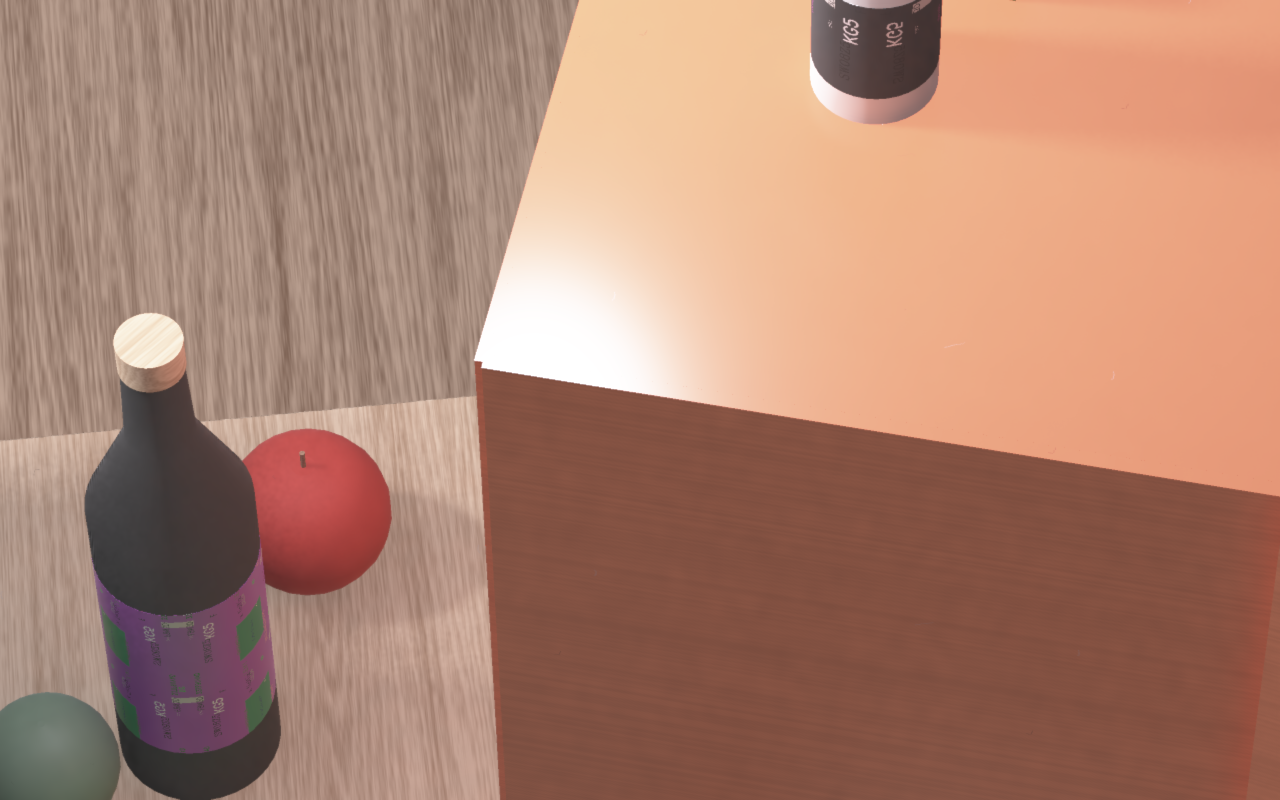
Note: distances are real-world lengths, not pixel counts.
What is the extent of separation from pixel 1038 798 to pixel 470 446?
1.949 feet

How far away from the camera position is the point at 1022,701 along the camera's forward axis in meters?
2.19

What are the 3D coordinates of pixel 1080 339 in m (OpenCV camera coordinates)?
(0.163, -0.022, 2.096)

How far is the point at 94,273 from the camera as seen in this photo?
388.0 cm

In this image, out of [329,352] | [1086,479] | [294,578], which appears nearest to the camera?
[1086,479]

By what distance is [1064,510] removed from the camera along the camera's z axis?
2085 millimetres

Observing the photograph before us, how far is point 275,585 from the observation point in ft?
8.81

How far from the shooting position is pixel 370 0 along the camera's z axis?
13.217ft

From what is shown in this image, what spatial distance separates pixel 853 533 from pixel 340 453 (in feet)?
1.95

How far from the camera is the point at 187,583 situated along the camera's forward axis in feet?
8.21

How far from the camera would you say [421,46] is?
13.129 ft

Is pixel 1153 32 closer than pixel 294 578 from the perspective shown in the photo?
Yes

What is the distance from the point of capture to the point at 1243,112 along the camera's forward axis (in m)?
2.16

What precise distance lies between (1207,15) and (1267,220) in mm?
104

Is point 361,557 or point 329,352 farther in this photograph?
point 329,352

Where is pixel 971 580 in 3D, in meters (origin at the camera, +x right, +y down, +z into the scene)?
(0.125, 0.068, 2.132)

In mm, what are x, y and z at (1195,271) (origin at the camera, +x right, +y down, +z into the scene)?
(208, -48, 2115)

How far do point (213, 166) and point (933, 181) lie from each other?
1841 millimetres

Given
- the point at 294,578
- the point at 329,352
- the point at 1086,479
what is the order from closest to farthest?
the point at 1086,479 < the point at 294,578 < the point at 329,352

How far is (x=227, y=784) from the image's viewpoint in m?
2.63

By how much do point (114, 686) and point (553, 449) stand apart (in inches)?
21.13

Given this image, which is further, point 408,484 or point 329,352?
point 329,352

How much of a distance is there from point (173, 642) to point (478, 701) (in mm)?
193
